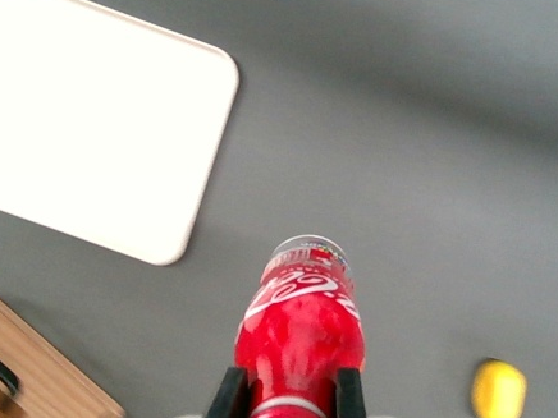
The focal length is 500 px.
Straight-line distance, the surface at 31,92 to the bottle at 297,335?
~566 mm
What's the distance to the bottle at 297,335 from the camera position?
~160 mm
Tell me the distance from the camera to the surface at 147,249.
~616 mm
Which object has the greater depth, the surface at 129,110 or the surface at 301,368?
The surface at 129,110
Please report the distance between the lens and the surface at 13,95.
~610 mm
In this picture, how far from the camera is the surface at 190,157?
~600 mm
